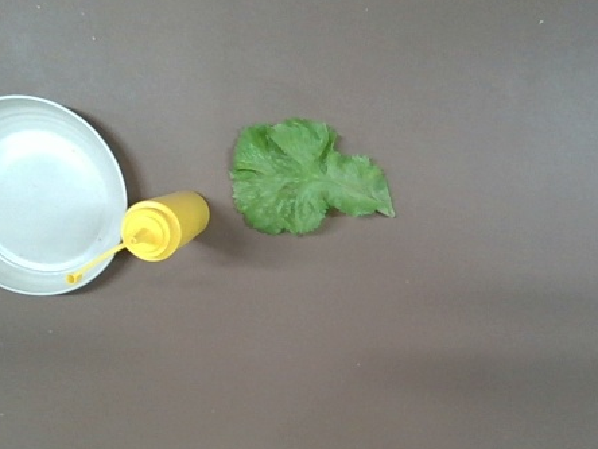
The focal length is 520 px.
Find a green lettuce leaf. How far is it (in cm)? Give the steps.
Location: (290, 174)
Edges: (233, 189), (370, 161)
Size in pixels = √((370 − 233)² + (189 − 161)²) = 140 px
Real size ≈ 14.1 cm
Distance from the camera = focal length × real size / size in pixels = 520 × 14.1 / 140 = 52.4 cm
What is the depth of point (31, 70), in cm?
51.3
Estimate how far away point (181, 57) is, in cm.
50.7
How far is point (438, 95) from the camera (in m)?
0.510
